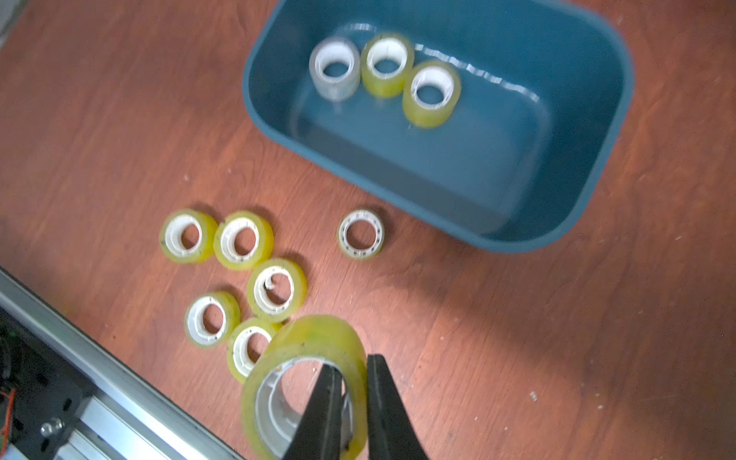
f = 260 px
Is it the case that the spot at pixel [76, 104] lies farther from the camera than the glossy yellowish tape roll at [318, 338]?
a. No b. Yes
b. Yes
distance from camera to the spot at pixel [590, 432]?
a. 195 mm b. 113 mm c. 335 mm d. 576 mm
a. 195 mm
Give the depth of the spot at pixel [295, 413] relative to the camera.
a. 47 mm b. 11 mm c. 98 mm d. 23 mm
c. 98 mm
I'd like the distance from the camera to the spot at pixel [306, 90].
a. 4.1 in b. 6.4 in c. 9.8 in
c. 9.8 in
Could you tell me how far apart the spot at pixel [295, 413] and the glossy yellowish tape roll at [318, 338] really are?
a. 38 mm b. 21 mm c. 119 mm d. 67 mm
a. 38 mm
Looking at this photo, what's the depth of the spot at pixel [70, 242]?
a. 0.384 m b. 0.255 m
b. 0.255 m
